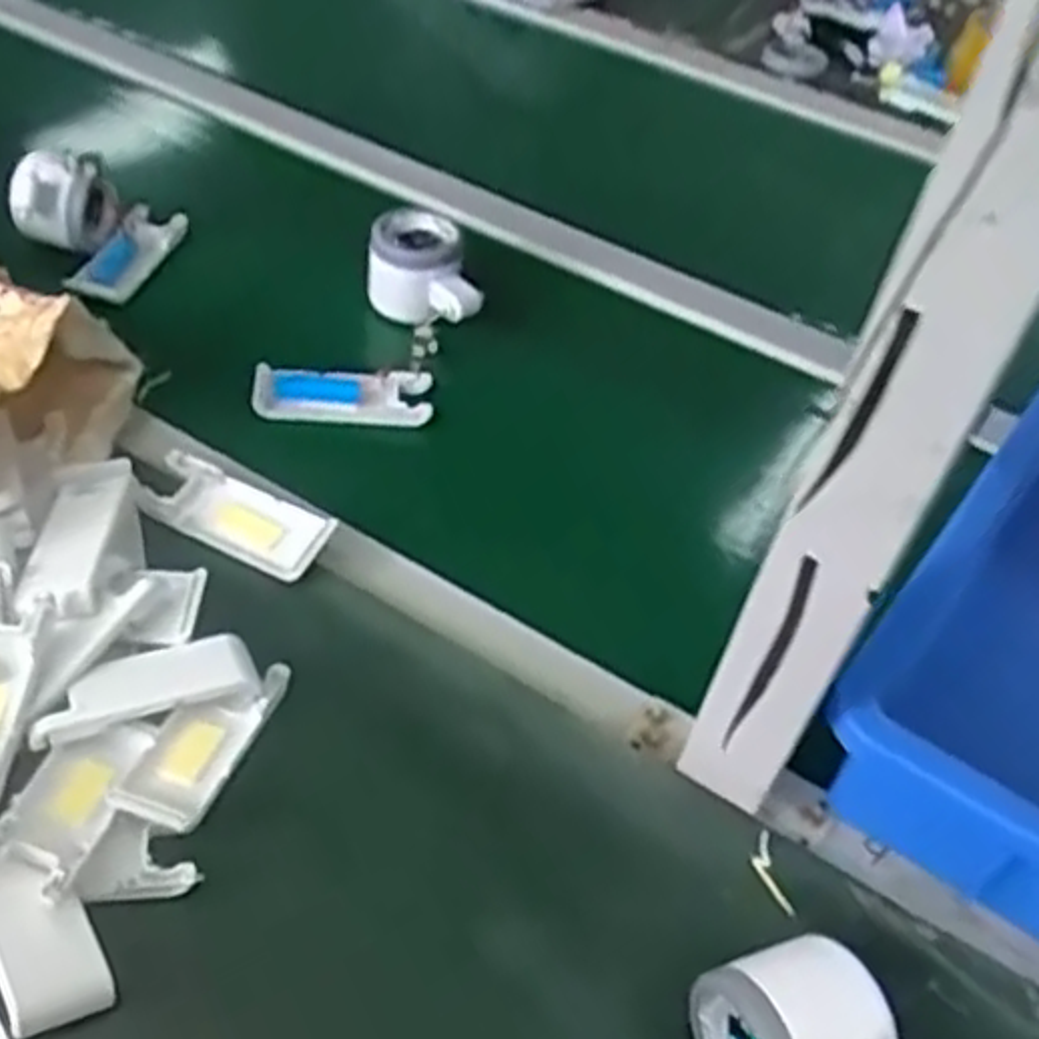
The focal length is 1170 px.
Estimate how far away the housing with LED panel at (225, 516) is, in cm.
60.4
